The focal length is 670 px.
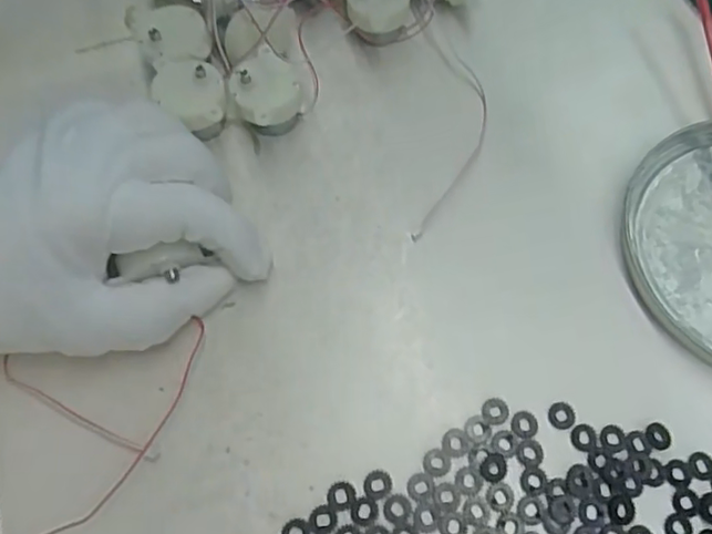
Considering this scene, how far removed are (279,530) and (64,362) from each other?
0.351 feet

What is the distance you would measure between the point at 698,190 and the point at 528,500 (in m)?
0.17

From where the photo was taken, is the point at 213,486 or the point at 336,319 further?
the point at 336,319

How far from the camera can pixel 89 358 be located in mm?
281

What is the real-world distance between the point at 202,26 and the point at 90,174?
0.341ft

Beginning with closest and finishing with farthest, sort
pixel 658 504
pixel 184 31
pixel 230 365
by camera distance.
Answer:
pixel 658 504, pixel 230 365, pixel 184 31

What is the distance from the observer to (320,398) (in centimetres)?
27.8

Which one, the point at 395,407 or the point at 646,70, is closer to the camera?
the point at 395,407

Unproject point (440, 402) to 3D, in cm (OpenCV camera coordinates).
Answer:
(3.5, 5.4, 27.1)

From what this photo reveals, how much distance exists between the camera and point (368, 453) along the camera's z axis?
26.4 centimetres

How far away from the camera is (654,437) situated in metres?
0.26

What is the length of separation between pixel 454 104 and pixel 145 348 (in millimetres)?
180

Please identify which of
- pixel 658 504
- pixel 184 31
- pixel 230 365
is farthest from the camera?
pixel 184 31

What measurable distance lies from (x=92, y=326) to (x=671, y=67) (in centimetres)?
29.9

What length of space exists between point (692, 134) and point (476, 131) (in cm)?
10.6

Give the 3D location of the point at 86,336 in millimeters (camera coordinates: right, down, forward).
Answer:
(-99, 25, 270)

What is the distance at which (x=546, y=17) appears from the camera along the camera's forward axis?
368 mm

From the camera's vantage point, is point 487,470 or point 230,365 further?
point 230,365

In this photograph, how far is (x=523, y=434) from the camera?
262mm

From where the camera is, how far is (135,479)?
0.26 m

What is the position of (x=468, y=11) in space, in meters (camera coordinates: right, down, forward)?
(0.064, -0.142, 0.364)

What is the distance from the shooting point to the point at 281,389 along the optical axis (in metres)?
0.28

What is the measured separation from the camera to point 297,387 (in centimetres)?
28.0
